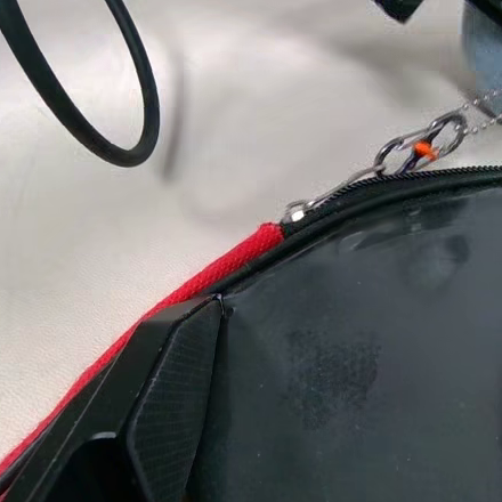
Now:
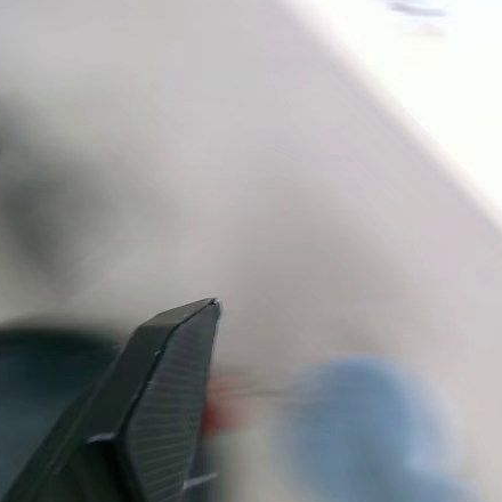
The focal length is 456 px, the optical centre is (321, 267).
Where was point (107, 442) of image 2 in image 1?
on the gripper
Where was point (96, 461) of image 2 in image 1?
on the gripper
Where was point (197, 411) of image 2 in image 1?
on the gripper
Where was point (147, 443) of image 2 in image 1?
on the gripper
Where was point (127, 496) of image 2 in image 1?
on the gripper
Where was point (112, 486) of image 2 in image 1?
on the gripper
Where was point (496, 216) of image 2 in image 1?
out of view
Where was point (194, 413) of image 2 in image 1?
on the gripper
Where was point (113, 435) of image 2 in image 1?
on the gripper
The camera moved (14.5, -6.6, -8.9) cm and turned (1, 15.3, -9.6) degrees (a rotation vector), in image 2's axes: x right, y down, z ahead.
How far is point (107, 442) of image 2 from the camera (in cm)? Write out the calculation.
In image 1: it moves with the camera, so can't triangulate
Depth by eye ≈ 5.8 cm
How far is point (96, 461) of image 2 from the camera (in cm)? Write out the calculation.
In image 1: it moves with the camera, so can't triangulate
Depth by eye ≈ 5.9 cm
